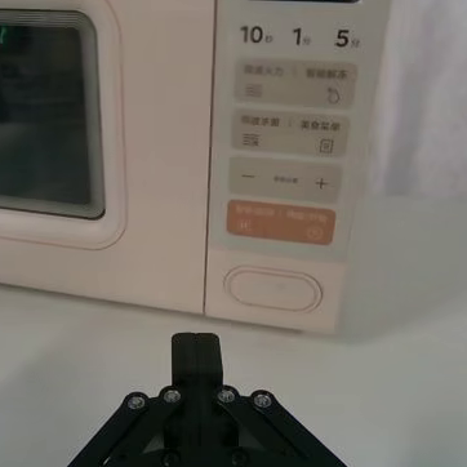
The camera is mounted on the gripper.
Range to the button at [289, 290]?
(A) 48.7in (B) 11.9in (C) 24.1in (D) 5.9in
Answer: B
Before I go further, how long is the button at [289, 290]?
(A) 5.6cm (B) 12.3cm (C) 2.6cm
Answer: A
